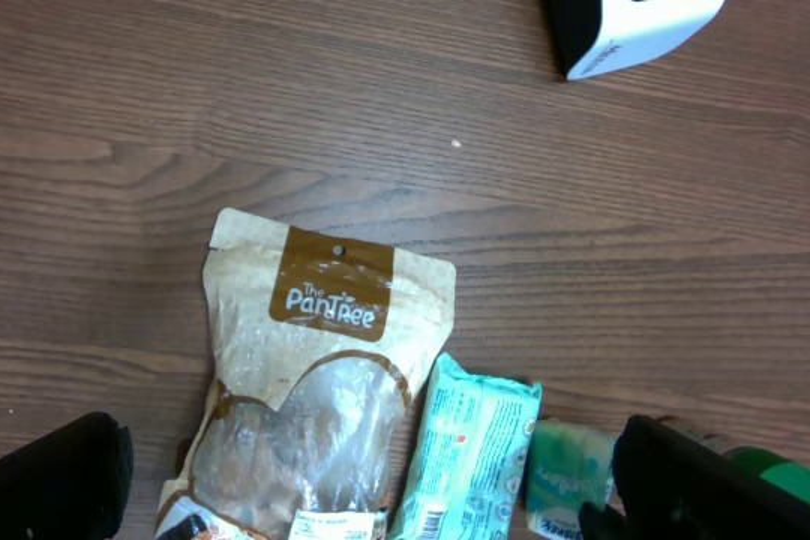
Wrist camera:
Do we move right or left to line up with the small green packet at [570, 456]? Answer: Right
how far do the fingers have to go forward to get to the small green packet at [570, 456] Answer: 14.6 centimetres
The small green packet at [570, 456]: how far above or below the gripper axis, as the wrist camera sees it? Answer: 16.0 centimetres down
